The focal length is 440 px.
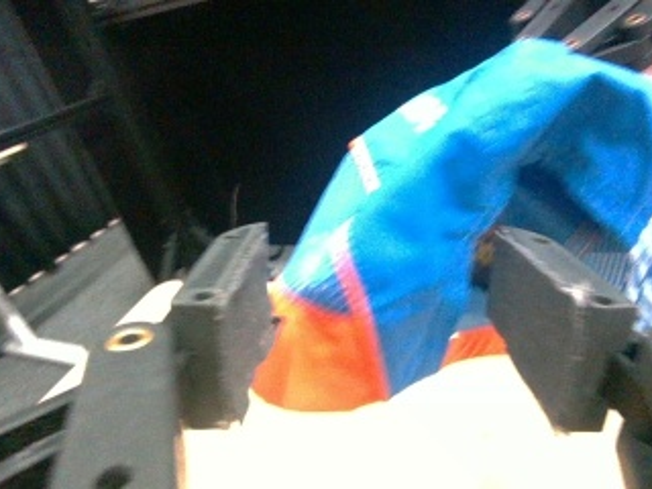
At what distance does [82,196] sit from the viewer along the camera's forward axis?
239.4 cm

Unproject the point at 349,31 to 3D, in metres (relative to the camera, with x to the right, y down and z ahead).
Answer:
(0.056, -0.497, 1.028)

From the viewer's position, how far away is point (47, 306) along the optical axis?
1.942 m

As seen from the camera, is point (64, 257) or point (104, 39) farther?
point (64, 257)

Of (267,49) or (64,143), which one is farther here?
(64,143)

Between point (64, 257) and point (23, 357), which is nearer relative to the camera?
point (23, 357)

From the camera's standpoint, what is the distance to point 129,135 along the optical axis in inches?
54.14

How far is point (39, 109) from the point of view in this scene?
6.990 feet

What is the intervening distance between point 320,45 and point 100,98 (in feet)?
2.340

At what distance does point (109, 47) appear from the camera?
1.255 meters

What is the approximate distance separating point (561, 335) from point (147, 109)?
1520 millimetres

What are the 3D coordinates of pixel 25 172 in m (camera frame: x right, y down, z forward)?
(-1.420, -0.342, 2.127)

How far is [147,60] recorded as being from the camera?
132.6cm

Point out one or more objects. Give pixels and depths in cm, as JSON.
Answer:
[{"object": "cloth", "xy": [477, 174], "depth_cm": 12.4}]

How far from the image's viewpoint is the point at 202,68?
4.181 ft

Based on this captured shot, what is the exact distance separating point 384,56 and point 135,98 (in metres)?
0.786

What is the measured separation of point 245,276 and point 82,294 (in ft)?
7.103

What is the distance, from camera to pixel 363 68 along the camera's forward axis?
3.489 ft
